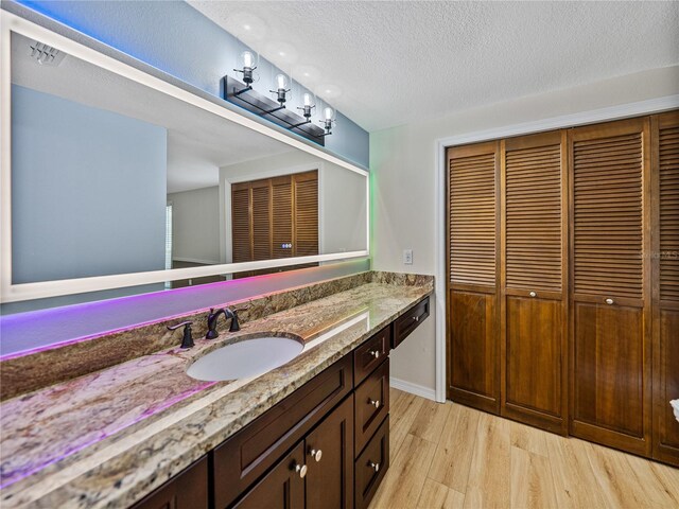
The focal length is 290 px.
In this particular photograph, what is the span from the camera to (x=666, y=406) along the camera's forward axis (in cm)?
164

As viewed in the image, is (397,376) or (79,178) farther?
(397,376)

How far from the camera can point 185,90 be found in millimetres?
1146

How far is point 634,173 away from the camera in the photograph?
5.59 ft

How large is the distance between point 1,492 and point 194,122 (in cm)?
120

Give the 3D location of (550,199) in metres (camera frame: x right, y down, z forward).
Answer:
(1.39, -0.36, 1.92)

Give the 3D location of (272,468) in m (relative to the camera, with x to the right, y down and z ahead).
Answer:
(-0.19, 0.60, 0.82)

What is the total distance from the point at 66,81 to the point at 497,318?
2.52 m

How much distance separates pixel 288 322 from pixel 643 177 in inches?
85.3

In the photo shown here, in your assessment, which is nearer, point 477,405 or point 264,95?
point 264,95

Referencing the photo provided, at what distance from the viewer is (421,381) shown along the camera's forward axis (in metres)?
2.39

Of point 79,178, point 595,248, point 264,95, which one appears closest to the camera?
point 79,178

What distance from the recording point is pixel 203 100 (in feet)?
3.99

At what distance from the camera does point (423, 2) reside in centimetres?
121

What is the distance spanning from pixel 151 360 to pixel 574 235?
2.36m

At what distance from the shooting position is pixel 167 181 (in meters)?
1.14

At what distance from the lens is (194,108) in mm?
1199

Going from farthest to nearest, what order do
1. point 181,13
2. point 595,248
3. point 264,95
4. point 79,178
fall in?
point 595,248 > point 264,95 > point 181,13 > point 79,178

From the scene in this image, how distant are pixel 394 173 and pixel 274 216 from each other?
125cm

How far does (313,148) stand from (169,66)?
3.00ft

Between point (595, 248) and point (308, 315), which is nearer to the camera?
point (308, 315)

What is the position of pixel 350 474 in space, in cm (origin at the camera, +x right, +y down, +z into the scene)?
(5, 91, 120)

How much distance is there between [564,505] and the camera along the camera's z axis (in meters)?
1.42
